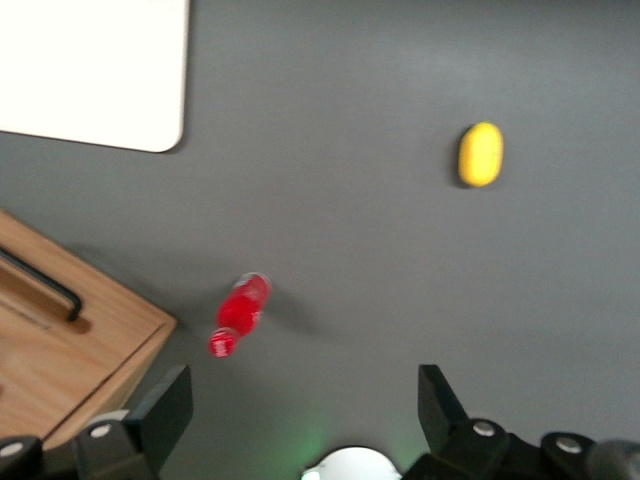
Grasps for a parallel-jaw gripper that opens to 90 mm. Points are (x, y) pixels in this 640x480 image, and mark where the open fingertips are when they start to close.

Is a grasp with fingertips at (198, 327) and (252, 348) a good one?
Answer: Yes

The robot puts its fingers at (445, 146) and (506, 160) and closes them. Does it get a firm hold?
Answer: Yes

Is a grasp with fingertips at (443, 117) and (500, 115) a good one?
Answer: No

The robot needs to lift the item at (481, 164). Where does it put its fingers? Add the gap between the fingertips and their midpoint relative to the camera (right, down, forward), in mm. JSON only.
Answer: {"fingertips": [[448, 153], [504, 157]], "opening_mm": 80, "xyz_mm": [213, -120, 540]}

